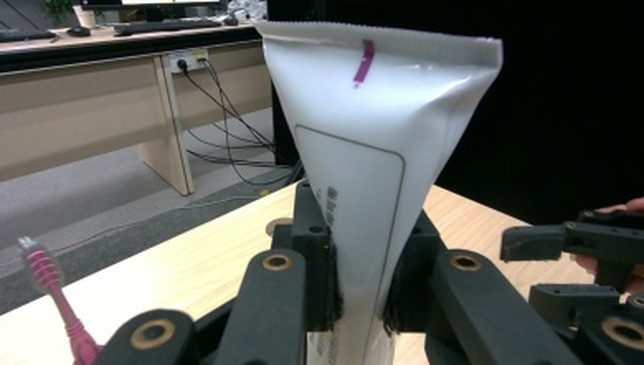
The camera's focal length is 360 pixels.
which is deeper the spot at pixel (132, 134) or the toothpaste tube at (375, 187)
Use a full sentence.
Checking the spot at pixel (132, 134) against the toothpaste tube at (375, 187), the farther from the camera turns out to be the spot at pixel (132, 134).
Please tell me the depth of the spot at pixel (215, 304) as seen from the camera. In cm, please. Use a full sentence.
From the viewpoint of this photo, the spot at pixel (215, 304) is 37.6 centimeters away.
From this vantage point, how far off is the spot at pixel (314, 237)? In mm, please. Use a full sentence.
From where the picture was taken, the spot at pixel (314, 237) is about 77 millimeters away.
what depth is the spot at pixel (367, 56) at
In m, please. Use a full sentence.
The distance between the lens and the spot at pixel (367, 56) is 0.065 meters.
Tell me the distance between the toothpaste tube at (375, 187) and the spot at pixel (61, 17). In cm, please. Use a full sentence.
Between the toothpaste tube at (375, 187) and the spot at pixel (61, 17), the distance is 424.9 centimeters.
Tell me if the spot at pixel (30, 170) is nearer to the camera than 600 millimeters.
no
